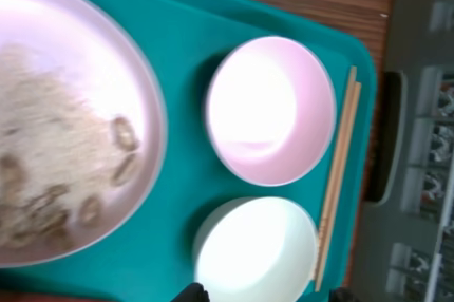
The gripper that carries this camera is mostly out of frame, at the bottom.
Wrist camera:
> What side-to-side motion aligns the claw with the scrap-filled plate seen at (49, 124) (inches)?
Left 6in.
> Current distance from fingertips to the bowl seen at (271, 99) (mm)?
246mm.
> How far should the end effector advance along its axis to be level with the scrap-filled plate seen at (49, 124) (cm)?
15cm.
